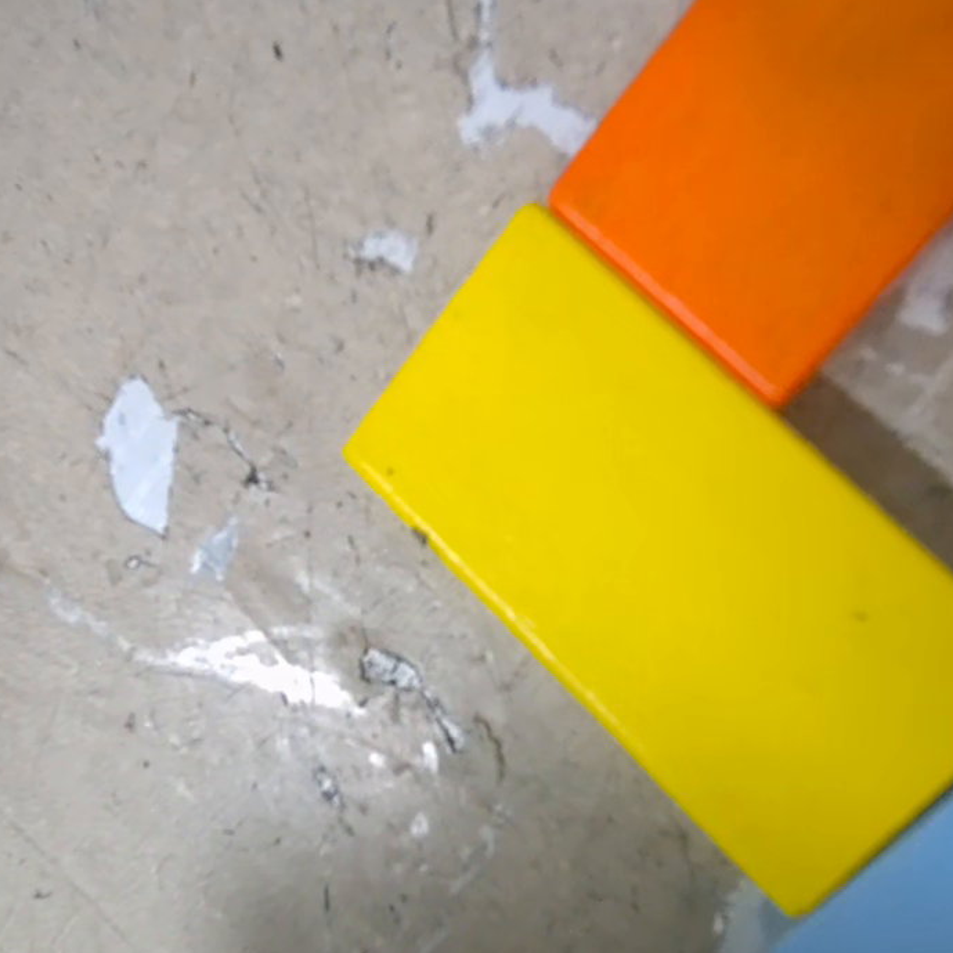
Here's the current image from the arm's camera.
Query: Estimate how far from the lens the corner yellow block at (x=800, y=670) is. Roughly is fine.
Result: 0.08 meters.
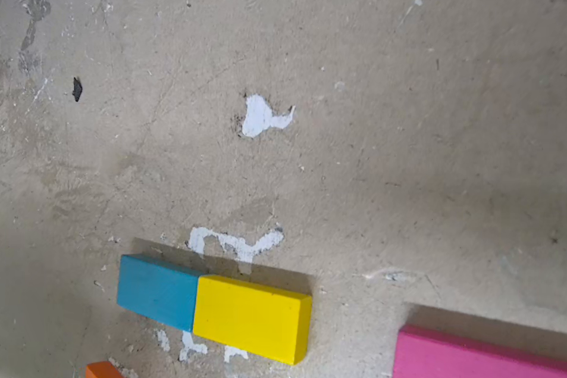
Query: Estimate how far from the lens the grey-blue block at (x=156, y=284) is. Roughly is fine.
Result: 0.23 meters.
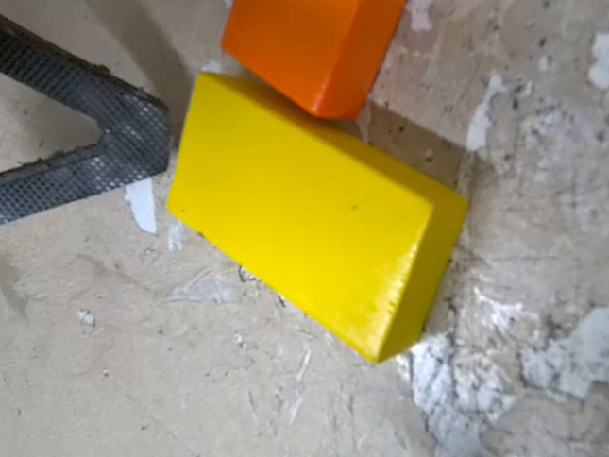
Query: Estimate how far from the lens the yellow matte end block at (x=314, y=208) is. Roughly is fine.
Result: 0.12 meters.
